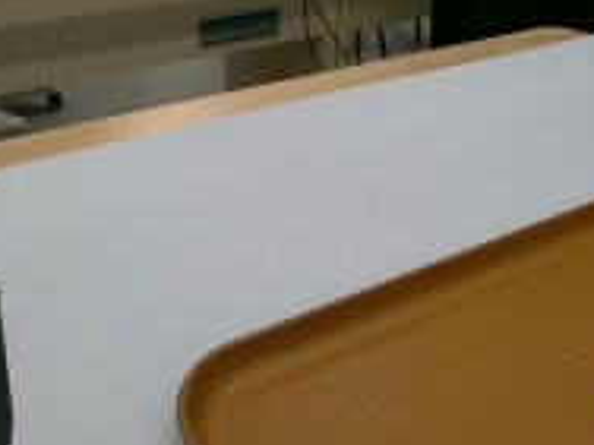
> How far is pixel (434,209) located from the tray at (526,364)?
12 centimeters
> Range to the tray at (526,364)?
24 centimeters
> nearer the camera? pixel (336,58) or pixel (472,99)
pixel (472,99)
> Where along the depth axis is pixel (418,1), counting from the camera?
179 centimeters
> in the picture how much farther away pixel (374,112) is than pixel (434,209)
12 centimeters
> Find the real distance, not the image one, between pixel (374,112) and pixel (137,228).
21 centimeters
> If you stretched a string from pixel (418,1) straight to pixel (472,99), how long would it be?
139 centimeters
